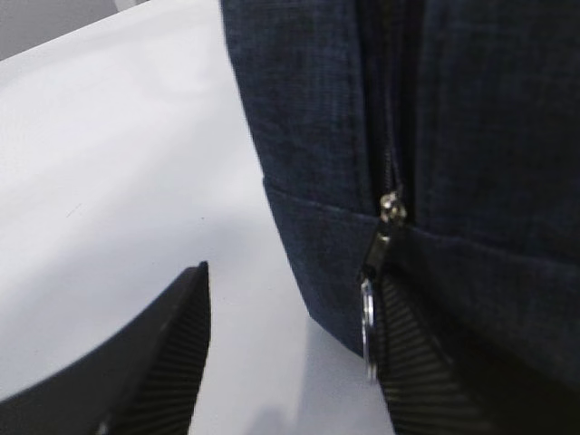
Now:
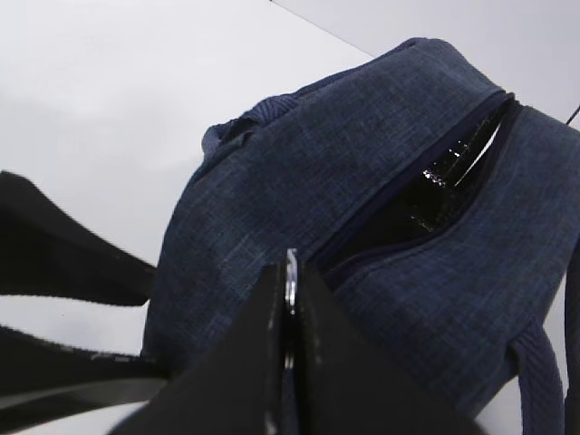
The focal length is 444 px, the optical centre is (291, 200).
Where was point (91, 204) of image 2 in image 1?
[222, 123]
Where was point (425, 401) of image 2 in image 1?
on the gripper
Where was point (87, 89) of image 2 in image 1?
[218, 51]
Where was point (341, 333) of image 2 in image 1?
on the gripper
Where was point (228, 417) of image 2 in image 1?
on the gripper
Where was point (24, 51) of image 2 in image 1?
[165, 40]
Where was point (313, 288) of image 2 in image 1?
on the gripper
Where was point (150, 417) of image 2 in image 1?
on the gripper
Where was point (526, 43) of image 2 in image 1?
out of view
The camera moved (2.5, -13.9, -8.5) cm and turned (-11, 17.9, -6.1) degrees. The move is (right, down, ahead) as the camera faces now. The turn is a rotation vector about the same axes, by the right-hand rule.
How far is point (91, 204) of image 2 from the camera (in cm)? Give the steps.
Same point in image 1: (222, 123)
Lens distortion: small
With the camera's turn undone = (222, 123) rotated by (11, -17.9, 6.1) degrees = (74, 0)
Shift in y = 0 - 204 = -204 px
Pixels from centre = 0 - 200 = -200 px
Depth = (focal length × move down - pixels from centre × move ahead) / shift = (444 × (-13.9) - (-200) × (-8.5)) / (-204) = (-6171.6 - 1700) / (-204) = -7871.6 / (-204) = 38.6 cm
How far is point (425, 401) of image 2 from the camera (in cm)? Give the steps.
Same point in image 1: it moves with the camera, so can't triangulate
Depth by eye ≈ 6.2 cm
